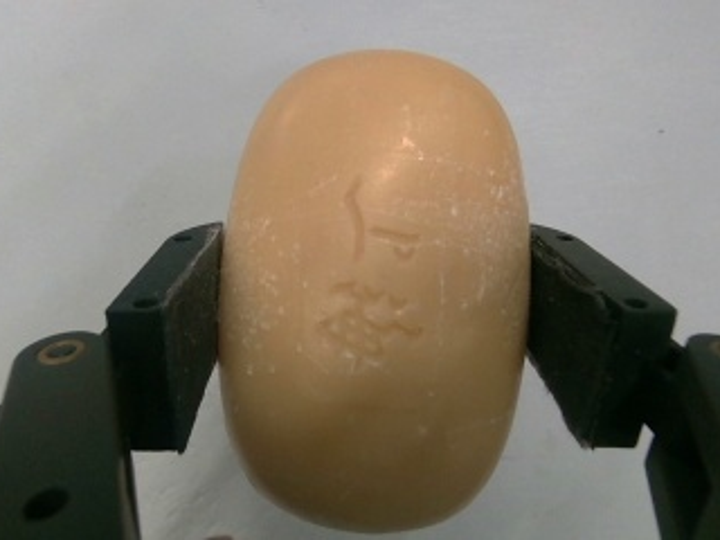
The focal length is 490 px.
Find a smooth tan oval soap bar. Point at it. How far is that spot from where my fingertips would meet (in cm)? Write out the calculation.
Where the fingertips would meet: pixel (359, 249), depth ~ 10.8 cm
Smooth tan oval soap bar: pixel (374, 264), depth ~ 8.0 cm
Forward = object depth - fingertip depth = 8.0 - 10.8 = -2.8 cm
Right of the fingertips ~ 0.1 cm
Down from the fingertips ~ 0.4 cm
Straight-line distance = sqrt(forward**2 + right**2 + down**2) = sqrt((-2.8)**2 + 0.1**2 + 0.4**2) = 2.8 cm
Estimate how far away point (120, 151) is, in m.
0.16
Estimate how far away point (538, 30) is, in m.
0.17
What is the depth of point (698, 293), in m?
0.16
